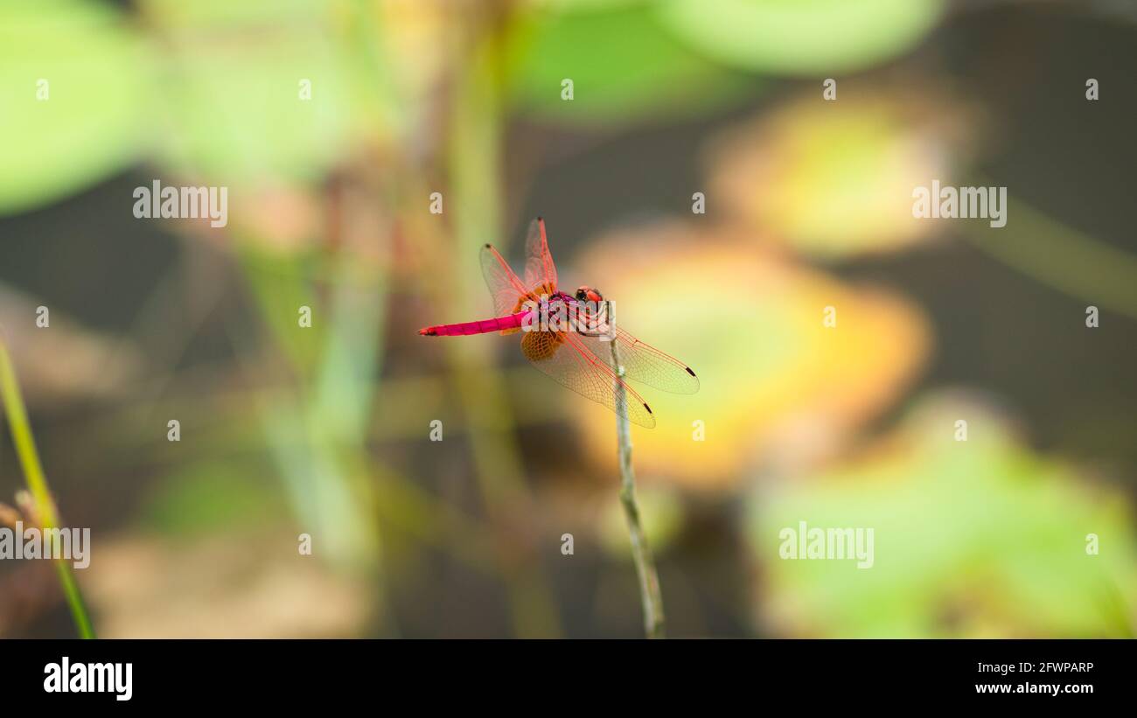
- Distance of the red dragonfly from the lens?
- 21.7 centimetres
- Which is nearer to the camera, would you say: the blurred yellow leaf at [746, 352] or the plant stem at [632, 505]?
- the plant stem
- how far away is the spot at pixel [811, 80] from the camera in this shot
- 45.2 centimetres
